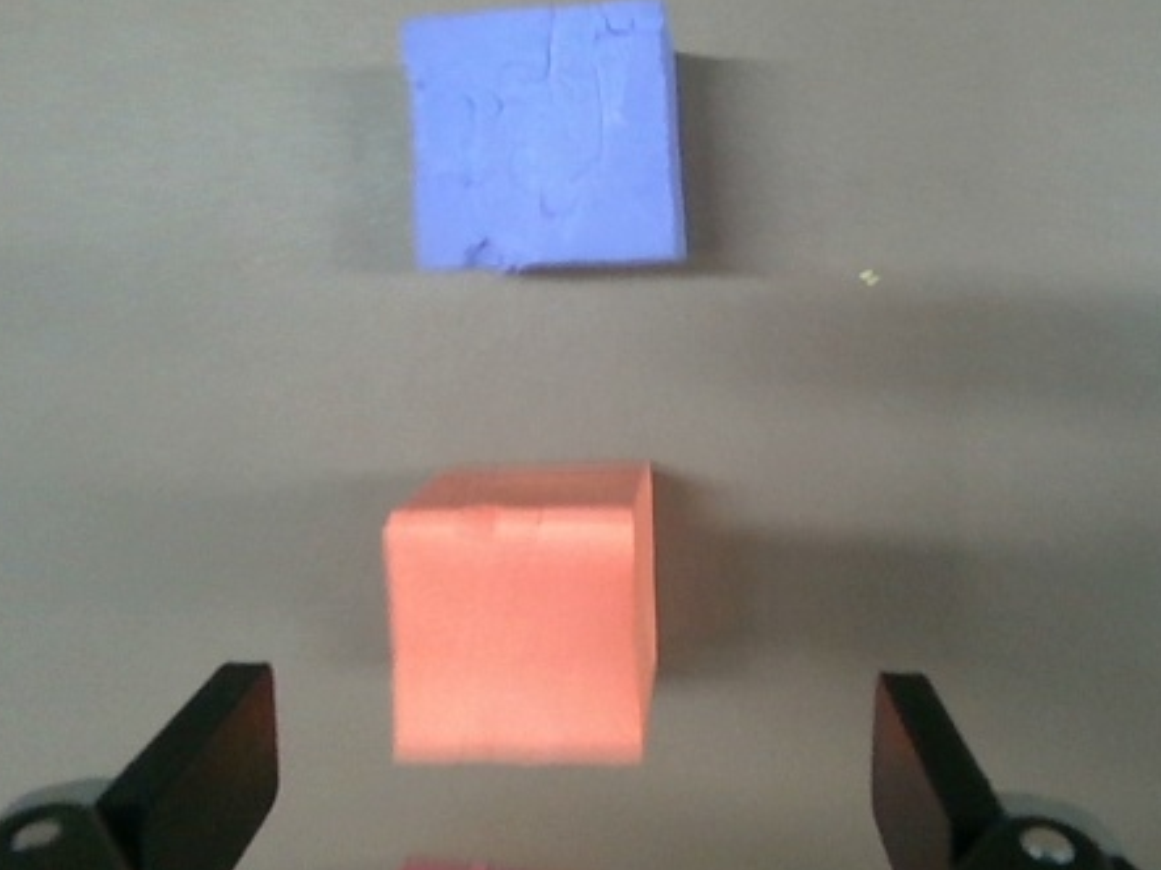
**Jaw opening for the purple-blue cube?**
0.061 m.

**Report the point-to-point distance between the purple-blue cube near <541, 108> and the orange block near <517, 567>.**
0.108 m.

